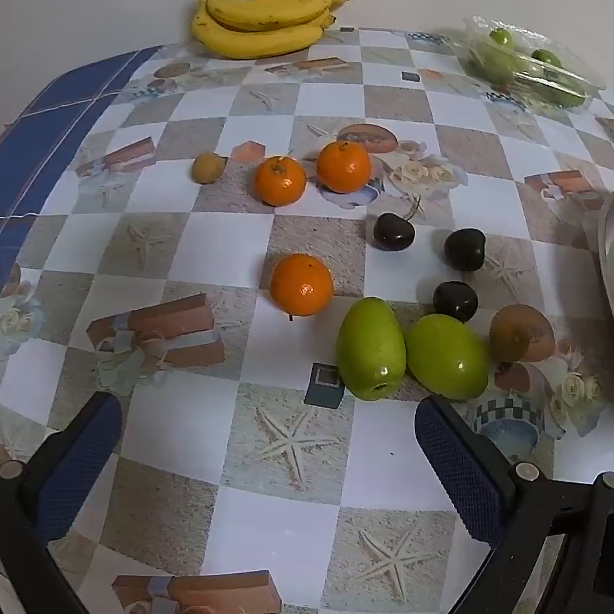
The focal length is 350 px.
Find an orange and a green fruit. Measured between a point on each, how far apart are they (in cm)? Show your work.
Orange: pixel (344, 165), depth ≈ 23.0 cm
Green fruit: pixel (369, 344), depth ≈ 16.4 cm
Gap across the image ≈ 11.3 cm
Depth gap = 23.0 − 16.4 = 6.6 cm
Distance = √(gap across the image² + depth gap²) = √(11.3² + 6.6²) = 13.1 cm
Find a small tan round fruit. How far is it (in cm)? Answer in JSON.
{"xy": [209, 165], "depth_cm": 26.3}
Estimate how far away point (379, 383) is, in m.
0.159
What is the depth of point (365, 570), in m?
0.138
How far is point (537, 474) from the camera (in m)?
0.056
